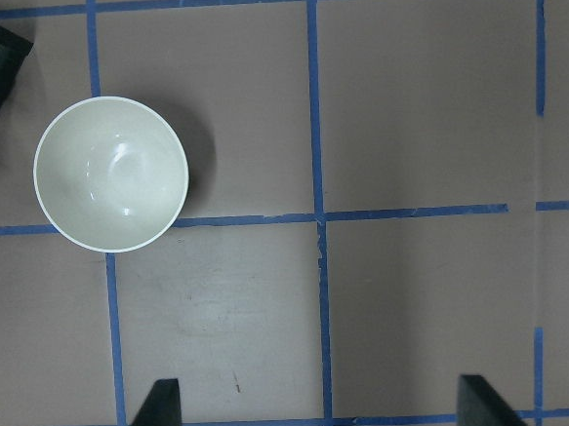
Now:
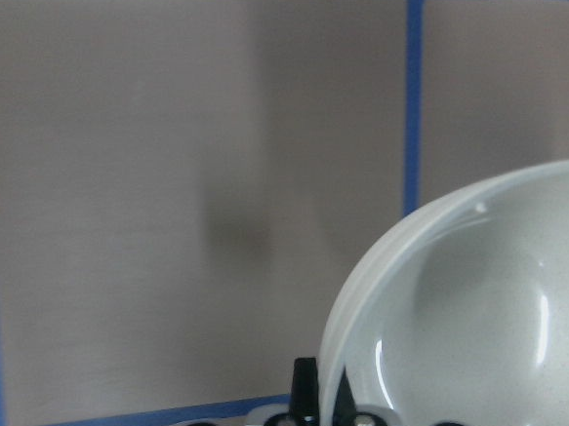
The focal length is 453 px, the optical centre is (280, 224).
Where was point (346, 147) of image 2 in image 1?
[270, 83]
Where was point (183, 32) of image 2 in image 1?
[183, 25]
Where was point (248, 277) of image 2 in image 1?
[215, 154]
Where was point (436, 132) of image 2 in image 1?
[323, 74]
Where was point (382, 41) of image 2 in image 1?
[289, 24]
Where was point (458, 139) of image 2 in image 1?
[336, 79]
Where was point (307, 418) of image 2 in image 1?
on the gripper
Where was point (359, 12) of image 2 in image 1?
[277, 9]
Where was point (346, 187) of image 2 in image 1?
[270, 106]
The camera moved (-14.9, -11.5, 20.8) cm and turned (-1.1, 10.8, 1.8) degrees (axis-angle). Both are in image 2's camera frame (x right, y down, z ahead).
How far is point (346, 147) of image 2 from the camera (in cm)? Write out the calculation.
In image 1: (270, 83)
Lens distortion: small
Without the rotation = (270, 83) rotated by (1.1, -10.8, -1.8) degrees = (178, 72)
Shift in x = 178 - 346 = -168 px
Pixels from centre = 178 - 280 = -102 px
Depth = (focal length * move right - pixels from centre * move ahead) / shift = (453 * (-14.9) - (-102) * 20.8) / (-168) = (-6749.7 - (-2121.6)) / (-168) = -4628.1 / (-168) = 27.5 cm
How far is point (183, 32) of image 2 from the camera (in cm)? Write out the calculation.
In image 1: (183, 25)
Lens distortion: small
Without the rotation = (183, 25) rotated by (1.1, -10.8, -1.8) degrees = (80, 6)
Shift in x = 80 - 183 = -103 px
Pixels from centre = 80 - 280 = -200 px
Depth = (focal length * move right - pixels from centre * move ahead) / shift = (453 * (-14.9) - (-200) * 20.8) / (-103) = (-6749.7 - (-4160)) / (-103) = -2589.7 / (-103) = 25.1 cm
